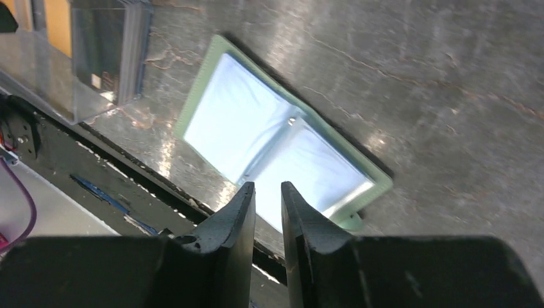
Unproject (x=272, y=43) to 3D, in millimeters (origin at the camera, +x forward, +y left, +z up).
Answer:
(183, -2, 74)

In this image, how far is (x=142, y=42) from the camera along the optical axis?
0.22 m

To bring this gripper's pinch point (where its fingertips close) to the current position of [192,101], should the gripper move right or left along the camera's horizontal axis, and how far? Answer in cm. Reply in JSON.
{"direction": "left", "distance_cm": 6.3}

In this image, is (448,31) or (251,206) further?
(448,31)

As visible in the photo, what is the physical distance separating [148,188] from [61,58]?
16.0cm

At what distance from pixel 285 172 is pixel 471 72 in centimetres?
12.9

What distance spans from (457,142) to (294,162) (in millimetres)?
102

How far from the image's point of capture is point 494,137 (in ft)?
0.51

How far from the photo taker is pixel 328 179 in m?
0.20

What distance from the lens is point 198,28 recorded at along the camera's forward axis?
0.20 meters

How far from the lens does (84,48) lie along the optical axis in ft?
0.69

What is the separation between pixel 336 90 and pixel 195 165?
15.2cm

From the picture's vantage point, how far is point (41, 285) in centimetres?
3.0

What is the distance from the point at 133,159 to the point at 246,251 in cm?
25.3

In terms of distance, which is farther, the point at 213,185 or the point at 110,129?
the point at 110,129

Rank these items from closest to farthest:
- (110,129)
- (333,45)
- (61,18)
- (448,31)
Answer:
1. (448,31)
2. (333,45)
3. (61,18)
4. (110,129)

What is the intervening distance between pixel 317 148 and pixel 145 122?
0.18 meters

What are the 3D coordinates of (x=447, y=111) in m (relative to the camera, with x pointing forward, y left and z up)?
(0.159, -0.102, 0.025)

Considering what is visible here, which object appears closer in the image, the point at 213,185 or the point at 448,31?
the point at 448,31

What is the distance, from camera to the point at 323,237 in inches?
2.97

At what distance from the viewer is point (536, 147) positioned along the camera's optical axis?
0.488 ft

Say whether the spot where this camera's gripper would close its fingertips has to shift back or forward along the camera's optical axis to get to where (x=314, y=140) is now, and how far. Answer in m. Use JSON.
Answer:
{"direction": "forward", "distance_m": 0.037}

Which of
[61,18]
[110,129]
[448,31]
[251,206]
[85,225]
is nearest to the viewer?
[251,206]

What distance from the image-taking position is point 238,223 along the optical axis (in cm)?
8.9

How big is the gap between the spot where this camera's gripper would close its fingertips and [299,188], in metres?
0.07

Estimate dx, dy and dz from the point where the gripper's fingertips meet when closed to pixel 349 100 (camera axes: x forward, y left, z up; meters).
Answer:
(0.030, -0.052, 0.052)

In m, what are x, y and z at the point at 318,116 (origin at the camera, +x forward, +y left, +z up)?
(0.190, -0.033, 0.026)
